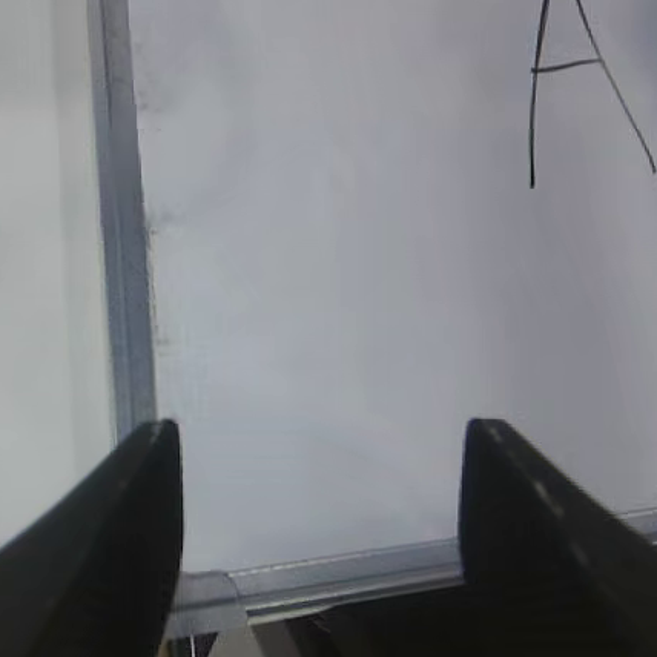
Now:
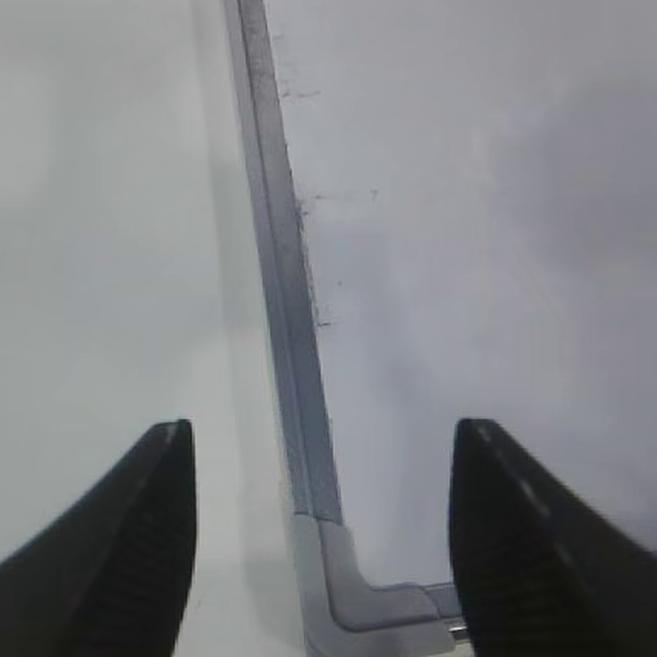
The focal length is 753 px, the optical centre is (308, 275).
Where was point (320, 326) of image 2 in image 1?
[158, 345]
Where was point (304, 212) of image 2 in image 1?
[152, 230]
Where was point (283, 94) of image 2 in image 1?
[140, 106]
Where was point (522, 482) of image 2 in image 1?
on the gripper
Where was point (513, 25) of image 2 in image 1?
[366, 63]
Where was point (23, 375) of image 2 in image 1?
out of view
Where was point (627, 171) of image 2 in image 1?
[443, 220]
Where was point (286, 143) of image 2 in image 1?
[140, 159]
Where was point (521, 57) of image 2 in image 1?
[369, 98]
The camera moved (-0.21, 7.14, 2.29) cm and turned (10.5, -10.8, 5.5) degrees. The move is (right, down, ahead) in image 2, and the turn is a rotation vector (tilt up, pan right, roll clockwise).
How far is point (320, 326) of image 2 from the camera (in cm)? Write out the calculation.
Match in image 1: (158, 345)
Lens distortion: small
Without the rotation = (158, 345) rotated by (-10.5, 10.8, -5.5) degrees = (314, 493)
Parallax in y = 493 - 326 = 167 px
Pixels from centre = 493 - 275 = 218 px
Depth = (focal length * move down - pixels from centre * move ahead) / parallax = (753 * 7.14 - 218 * 2.29) / 167 = (5376.42 - 499.22) / 167 = 4877.2 / 167 = 29.2 cm
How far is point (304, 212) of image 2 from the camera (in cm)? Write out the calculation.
Match in image 1: (152, 230)
Lens distortion: small
Without the rotation = (152, 230) rotated by (-10.5, 10.8, -5.5) degrees = (299, 376)
Parallax in y = 376 - 212 = 164 px
Pixels from centre = 376 - 275 = 101 px
Depth = (focal length * move down - pixels from centre * move ahead) / parallax = (753 * 7.14 - 101 * 2.29) / 164 = (5376.42 - 231.29) / 164 = 5145.13 / 164 = 31.4 cm
